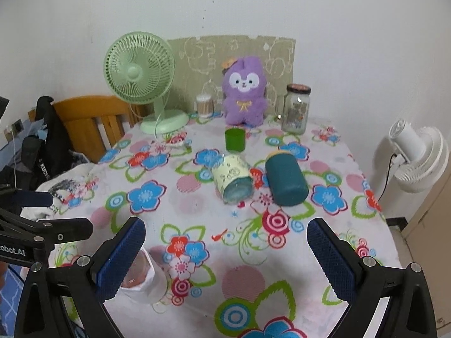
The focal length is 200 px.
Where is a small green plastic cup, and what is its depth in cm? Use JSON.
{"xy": [235, 136], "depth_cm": 49.6}
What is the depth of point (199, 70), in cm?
62.1
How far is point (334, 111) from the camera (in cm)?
63.2
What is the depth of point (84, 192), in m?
0.376
